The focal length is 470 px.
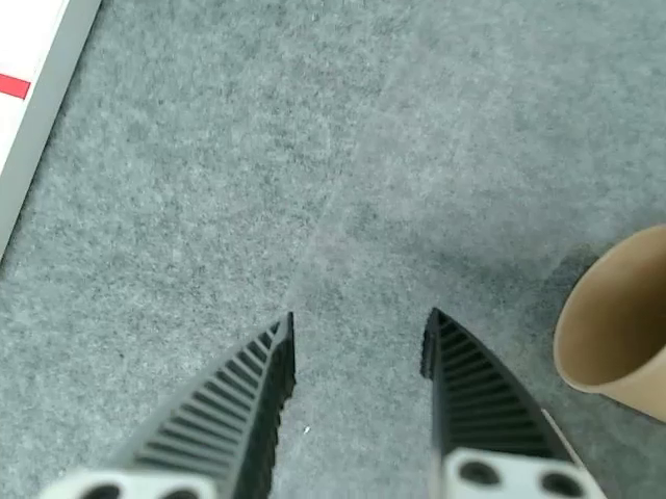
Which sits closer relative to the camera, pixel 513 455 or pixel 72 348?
pixel 513 455

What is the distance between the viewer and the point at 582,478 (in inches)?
2.90

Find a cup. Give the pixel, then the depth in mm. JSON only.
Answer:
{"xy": [620, 333], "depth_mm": 215}

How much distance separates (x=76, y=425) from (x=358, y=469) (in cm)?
14.4

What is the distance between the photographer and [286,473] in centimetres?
22.8

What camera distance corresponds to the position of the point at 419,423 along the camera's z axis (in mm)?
225

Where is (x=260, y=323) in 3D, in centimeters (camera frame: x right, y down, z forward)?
(-3.5, 3.7, 23.6)

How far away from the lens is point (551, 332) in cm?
22.4

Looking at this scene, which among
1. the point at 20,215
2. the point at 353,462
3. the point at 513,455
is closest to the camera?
the point at 513,455

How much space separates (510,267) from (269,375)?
161mm

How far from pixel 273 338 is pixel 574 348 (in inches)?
6.09

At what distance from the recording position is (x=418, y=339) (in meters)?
0.229

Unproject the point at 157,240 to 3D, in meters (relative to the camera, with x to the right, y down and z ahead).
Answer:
(-0.090, -0.005, 0.245)

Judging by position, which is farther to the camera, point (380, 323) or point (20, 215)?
point (20, 215)

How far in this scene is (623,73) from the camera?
0.764 feet

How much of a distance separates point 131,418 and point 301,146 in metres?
0.163

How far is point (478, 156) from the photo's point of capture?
0.771 feet

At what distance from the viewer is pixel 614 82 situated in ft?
0.764
